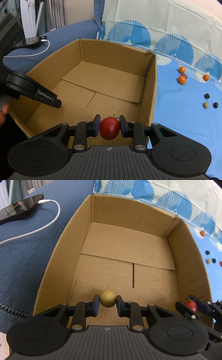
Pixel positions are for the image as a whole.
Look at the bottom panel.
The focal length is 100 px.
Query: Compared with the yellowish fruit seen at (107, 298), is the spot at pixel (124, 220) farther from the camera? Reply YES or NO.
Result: YES.
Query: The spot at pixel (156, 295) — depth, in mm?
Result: 220 mm.
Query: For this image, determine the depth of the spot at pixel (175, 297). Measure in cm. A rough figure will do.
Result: 22 cm.
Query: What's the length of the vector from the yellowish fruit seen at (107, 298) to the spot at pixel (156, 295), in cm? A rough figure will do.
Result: 15 cm.
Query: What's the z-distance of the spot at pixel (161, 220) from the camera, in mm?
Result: 252 mm.
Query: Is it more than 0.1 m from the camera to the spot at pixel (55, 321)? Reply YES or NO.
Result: NO.
